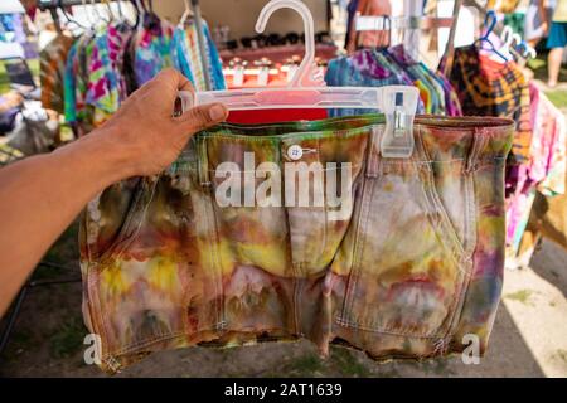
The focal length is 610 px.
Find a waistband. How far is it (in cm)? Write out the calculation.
Position in the image: (350, 142)
Edges: (187, 147), (512, 137)
Size in the image = sqrt((512 - 187)**2 + (147 - 137)**2) = 325 px
Actual size ~ 34.9 cm
Distance from the camera = focal length * actual size / size in the image = 610 * 34.9 / 325 = 65.5 cm
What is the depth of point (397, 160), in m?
0.657
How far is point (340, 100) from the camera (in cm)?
68.1
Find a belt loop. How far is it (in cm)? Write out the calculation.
Position in the image: (203, 161)
Edges: (200, 135), (204, 187)
Size in the image = sqrt((204 - 200)**2 + (187 - 135)**2) = 52 px
Actual size ~ 5.7 cm
Distance from the camera = focal length * actual size / size in the image = 610 * 5.7 / 52 = 66.9 cm
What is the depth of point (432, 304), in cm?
69.8
